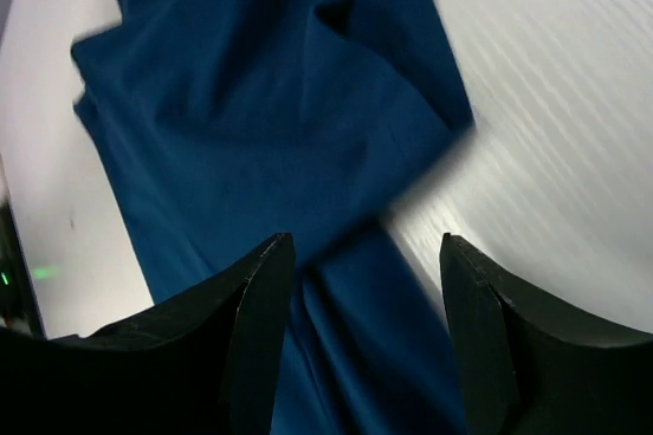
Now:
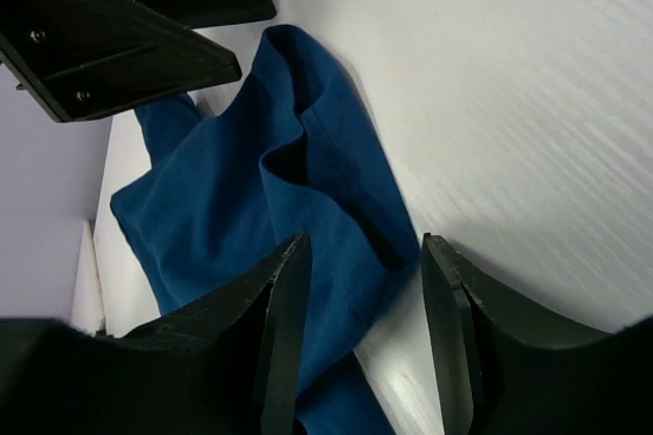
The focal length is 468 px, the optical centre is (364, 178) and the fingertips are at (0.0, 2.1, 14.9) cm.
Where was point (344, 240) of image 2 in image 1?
[391, 100]
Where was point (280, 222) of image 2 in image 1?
[319, 78]
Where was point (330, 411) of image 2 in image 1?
[357, 261]
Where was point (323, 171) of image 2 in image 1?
[369, 32]
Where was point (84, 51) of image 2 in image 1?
out of view
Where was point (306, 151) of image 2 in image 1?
[352, 10]
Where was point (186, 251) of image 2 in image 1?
[182, 105]
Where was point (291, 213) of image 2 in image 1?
[334, 69]
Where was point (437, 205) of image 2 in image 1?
[496, 74]
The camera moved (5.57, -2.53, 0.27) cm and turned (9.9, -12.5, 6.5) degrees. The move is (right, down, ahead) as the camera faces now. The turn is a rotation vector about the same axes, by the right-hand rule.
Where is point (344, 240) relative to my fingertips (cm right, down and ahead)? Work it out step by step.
In image 1: (391, 100)
Lens distortion: small
With the camera's turn undone = (391, 100) rotated by (-9.9, 12.5, -6.5) degrees = (491, 172)
Parallax in x = 491 − 344 = 147 px
Pixels from centre = 491 − 364 = 127 px
Depth = (focal length × move right − pixels from centre × move ahead) / parallax = (468 × 5.57 − 127 × 0.27) / 147 = (2606.76 − 34.29) / 147 = 2572.47 / 147 = 17.5 cm
Right of the camera = (x − centre x) × depth / focal length = (344 − 364) × 17.5 / 468 = -0.7 cm
Down from the camera = (y − centre y) × depth / focal length = (240 − 178) × 17.5 / 468 = 2.3 cm
From the fingertips = (right, down, depth) − fingertips = (-0.7, 2.3, 17.5) − (0.0, 2.1, 14.9) = (-0.7, 0.2, 2.6) cm
If I closed now, would that point be between the fingertips? no
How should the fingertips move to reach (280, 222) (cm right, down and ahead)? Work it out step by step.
In image 1: (319, 78)
Lens distortion: small
With the camera's turn undone = (319, 78) rotated by (-9.9, 12.5, -6.5) degrees = (415, 160)
Parallax in x = 415 − 280 = 135 px
Pixels from centre = 415 − 364 = 51 px
Depth = (focal length × move right − pixels from centre × move ahead) / parallax = (468 × 5.57 − 51 × 0.27) / 135 = (2606.76 − 13.77) / 135 = 2592.99 / 135 = 19.2 cm
Right of the camera = (x − centre x) × depth / focal length = (280 − 364) × 19.2 / 468 = -3.4 cm
Down from the camera = (y − centre y) × depth / focal length = (222 − 178) × 19.2 / 468 = 1.8 cm
From the fingertips = (right, down, depth) − fingertips = (-3.4, 1.8, 19.2) − (0.0, 2.1, 14.9) = (-3.4, -0.3, 4.3) cm
If I closed now, would that point be between the fingertips? no
